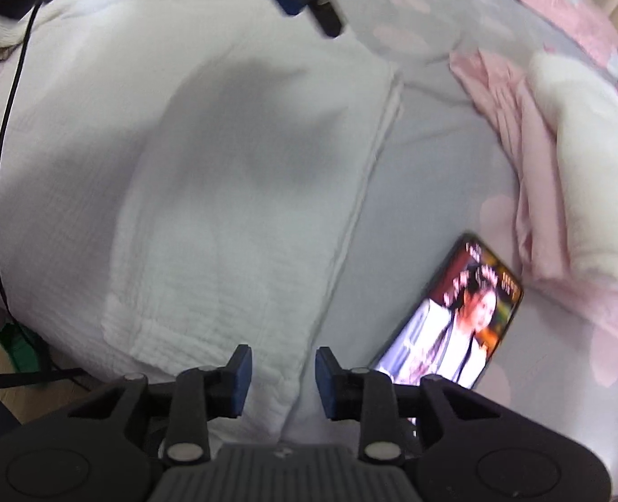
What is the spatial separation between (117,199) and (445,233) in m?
0.251

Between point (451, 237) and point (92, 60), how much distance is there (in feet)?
1.329

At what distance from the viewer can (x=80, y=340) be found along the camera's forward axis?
19.0 centimetres

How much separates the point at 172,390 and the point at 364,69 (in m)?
0.329

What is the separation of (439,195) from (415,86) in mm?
131

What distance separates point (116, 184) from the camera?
0.743 feet

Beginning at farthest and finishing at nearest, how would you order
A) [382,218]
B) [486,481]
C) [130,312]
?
[382,218], [130,312], [486,481]

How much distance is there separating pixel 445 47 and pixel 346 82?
0.606ft

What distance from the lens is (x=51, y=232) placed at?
0.208 meters

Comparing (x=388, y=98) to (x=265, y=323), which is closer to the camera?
(x=265, y=323)

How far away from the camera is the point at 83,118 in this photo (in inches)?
9.61

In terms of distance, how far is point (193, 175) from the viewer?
23.6 centimetres

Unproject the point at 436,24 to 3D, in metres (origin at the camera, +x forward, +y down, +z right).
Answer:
(0.380, -0.329, 0.189)

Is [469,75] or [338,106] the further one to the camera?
[469,75]

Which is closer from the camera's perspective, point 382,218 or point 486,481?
point 486,481

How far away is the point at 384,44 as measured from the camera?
332 mm

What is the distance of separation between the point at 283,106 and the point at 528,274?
0.249 metres

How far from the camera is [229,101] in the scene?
10.52 inches

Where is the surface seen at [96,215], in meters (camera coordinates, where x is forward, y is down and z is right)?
(0.217, -0.029, -0.158)

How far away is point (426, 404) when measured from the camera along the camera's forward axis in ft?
0.261

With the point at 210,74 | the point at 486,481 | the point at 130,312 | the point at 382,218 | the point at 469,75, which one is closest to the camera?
the point at 486,481

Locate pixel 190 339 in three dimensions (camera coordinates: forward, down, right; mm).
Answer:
(200, 56, -75)

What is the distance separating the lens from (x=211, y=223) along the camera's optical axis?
0.226m
